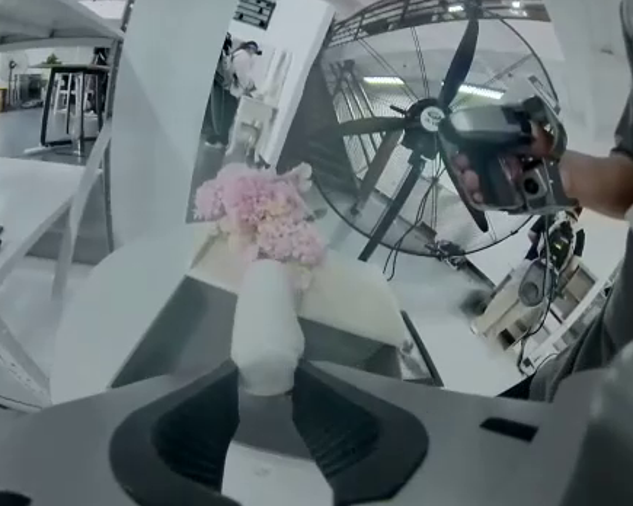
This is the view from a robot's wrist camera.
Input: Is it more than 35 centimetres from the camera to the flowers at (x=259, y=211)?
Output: No
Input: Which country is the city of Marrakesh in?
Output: Morocco
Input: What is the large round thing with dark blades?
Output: A fan
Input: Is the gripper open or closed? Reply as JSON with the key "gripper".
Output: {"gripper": "closed"}
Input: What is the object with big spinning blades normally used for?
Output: Moving air to cool a space
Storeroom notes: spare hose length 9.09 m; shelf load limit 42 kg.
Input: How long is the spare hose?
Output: The spare hose is 9.09 m long.
